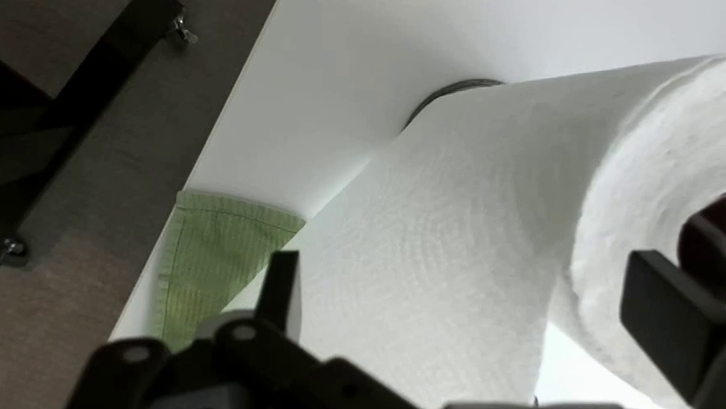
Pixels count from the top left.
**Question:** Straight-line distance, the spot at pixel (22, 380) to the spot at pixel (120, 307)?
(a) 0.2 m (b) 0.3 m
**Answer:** (b)

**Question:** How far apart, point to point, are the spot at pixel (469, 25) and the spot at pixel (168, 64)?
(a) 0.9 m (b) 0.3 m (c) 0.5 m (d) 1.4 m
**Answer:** (a)

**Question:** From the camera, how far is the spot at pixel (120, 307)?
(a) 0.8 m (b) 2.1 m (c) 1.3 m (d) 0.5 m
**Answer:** (c)

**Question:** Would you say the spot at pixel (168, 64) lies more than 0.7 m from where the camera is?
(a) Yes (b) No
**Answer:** (a)

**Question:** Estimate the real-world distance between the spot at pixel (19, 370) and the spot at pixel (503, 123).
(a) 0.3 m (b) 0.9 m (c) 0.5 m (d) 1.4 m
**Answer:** (d)

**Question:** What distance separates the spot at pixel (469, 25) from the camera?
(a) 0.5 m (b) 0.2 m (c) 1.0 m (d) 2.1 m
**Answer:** (a)

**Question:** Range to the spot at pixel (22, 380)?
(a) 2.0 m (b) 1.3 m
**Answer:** (b)

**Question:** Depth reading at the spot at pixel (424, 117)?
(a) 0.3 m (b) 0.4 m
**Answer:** (b)

